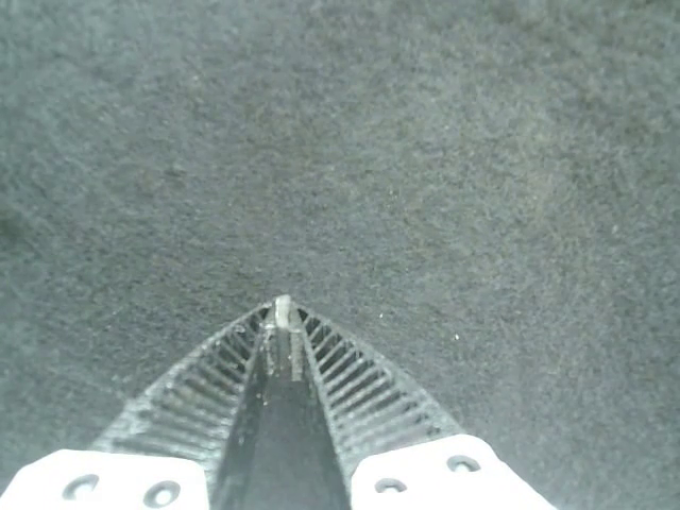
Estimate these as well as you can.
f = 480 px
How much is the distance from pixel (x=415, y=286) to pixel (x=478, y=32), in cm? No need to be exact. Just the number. 9
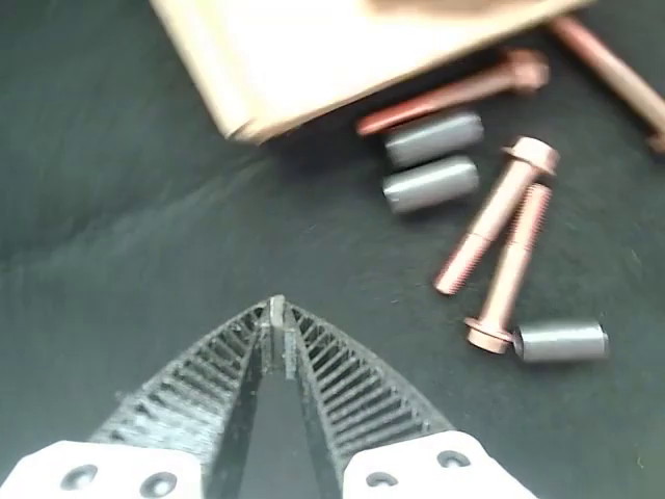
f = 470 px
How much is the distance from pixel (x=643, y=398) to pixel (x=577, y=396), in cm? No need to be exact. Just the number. 3
